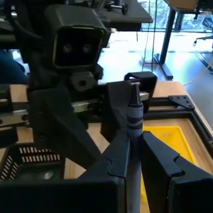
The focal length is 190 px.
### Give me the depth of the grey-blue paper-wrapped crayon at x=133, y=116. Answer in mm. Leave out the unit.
96

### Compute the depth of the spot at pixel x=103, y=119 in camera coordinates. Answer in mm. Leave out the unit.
192

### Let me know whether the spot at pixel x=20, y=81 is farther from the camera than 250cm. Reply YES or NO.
NO

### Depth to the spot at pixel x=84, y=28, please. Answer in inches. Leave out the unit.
6

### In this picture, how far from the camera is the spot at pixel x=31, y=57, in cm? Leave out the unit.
23

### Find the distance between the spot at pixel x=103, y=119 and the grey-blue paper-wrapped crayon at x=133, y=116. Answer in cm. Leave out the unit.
10

